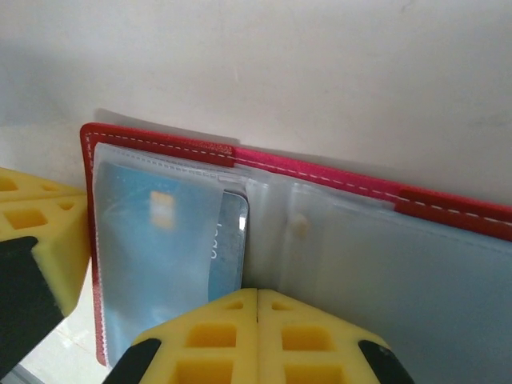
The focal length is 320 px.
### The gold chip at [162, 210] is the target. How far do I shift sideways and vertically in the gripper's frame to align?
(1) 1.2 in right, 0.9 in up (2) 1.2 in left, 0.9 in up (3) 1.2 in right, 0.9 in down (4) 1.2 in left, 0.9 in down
2

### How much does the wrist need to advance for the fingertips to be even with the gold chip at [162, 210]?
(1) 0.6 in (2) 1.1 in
1

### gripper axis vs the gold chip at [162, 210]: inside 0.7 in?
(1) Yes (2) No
2

